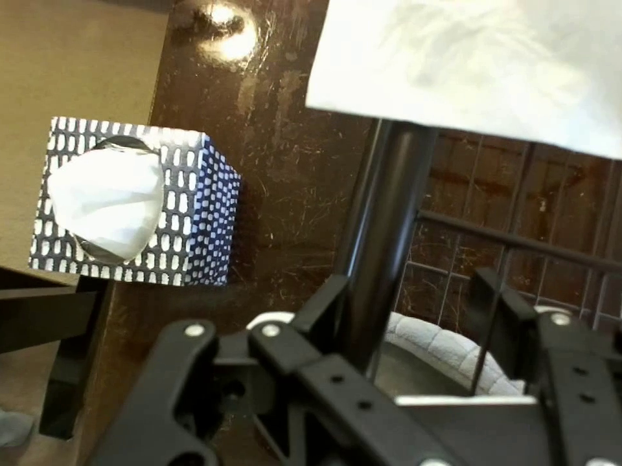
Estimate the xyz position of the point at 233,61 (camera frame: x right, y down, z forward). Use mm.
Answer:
(-78, -173, 481)

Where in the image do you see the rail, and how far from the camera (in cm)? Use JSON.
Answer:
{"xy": [389, 213], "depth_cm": 14.1}

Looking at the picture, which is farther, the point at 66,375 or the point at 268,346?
the point at 66,375

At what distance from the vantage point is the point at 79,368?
1.16 meters

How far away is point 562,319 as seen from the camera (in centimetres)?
12.0

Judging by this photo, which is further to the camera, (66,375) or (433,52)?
(66,375)

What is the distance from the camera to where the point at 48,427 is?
115.0 cm

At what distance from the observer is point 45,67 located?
1312 mm

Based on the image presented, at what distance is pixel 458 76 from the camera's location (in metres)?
0.14

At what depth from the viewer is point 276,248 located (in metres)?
0.46

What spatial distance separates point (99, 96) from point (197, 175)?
1124 millimetres

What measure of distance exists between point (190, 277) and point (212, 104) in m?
0.21

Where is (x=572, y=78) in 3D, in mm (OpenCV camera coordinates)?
(76, -45, 136)

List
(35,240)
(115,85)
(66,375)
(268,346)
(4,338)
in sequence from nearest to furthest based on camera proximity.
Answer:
(268,346)
(35,240)
(4,338)
(66,375)
(115,85)

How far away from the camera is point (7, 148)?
1.30 meters

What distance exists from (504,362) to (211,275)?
1.052ft

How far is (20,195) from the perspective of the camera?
128.9 cm

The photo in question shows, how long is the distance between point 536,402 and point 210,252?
0.32m
